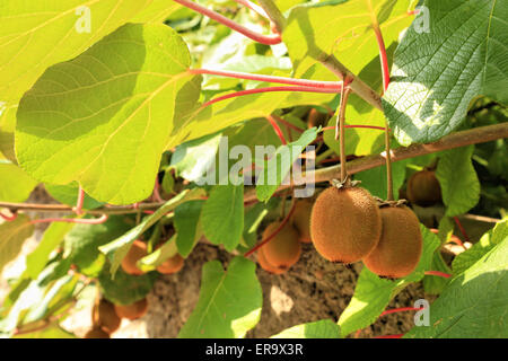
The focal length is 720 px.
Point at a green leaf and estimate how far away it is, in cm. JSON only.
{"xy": [108, 114], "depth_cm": 55.4}
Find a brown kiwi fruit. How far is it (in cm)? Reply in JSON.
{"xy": [344, 223], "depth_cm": 52.6}
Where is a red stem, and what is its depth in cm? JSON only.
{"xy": [272, 79], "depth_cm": 56.2}
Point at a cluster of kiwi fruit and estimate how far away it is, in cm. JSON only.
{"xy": [366, 231], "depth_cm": 52.4}
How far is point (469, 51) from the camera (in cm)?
48.7
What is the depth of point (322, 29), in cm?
49.9
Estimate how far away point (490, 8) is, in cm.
48.4
